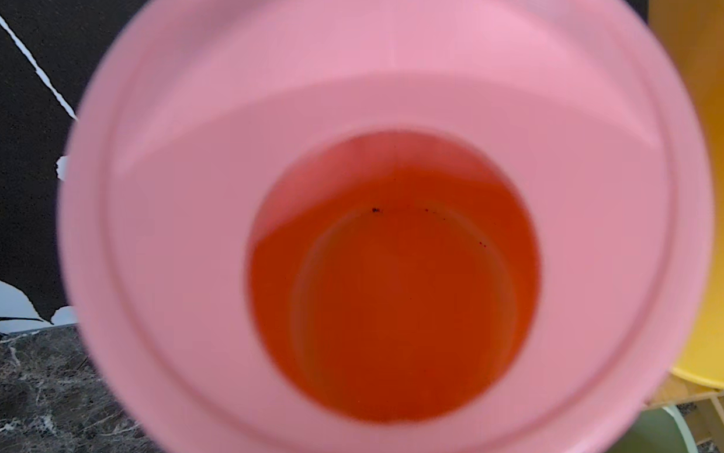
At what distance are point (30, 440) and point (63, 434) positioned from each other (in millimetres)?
37

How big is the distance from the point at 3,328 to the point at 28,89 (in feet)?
1.28

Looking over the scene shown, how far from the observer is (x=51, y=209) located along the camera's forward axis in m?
0.43

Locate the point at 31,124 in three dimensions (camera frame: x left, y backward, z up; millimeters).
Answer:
(256, -365, 73)

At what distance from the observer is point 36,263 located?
48.9 centimetres

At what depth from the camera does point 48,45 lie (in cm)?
32.1

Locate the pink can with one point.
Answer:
(385, 222)

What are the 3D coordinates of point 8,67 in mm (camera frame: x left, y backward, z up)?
(245, -332, 103)

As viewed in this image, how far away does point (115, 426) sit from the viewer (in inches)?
18.76

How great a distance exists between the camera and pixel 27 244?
46.8 cm

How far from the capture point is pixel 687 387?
135 millimetres

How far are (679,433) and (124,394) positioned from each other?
0.748ft

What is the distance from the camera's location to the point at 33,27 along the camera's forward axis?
1.022ft

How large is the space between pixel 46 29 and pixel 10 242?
0.25 meters

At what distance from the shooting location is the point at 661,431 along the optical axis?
0.562 ft
